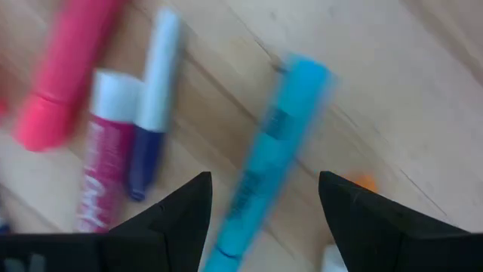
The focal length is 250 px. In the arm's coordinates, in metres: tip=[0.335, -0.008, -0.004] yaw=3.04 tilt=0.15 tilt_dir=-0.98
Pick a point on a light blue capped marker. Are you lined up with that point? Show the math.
Light blue capped marker: pixel (272, 151)
Going straight down, the gripper lands at: (265, 178)
Offset right in the image ~ 0.003 m
Offset up in the image ~ 0.013 m
Image right, in the arm's axes = (cos(yaw), sin(yaw)) = (cos(3.04), sin(3.04)) = (-0.995, 0.101)
Image up, in the arm's axes = (-sin(yaw), cos(yaw)) = (-0.101, -0.995)
Move = offset right * image right + offset up * image up = 0.003 * (-0.995, 0.101) + 0.013 * (-0.101, -0.995) = (-0.004, -0.013) m
Target = tip + move = (0.335, -0.008) + (-0.004, -0.013) = (0.331, -0.021) m
Length of the move = sqrt((-0.004)**2 + (-0.013)**2) = 0.014 m
Lined up (within 0.02 m)? 0.014 < 0.02, so yes
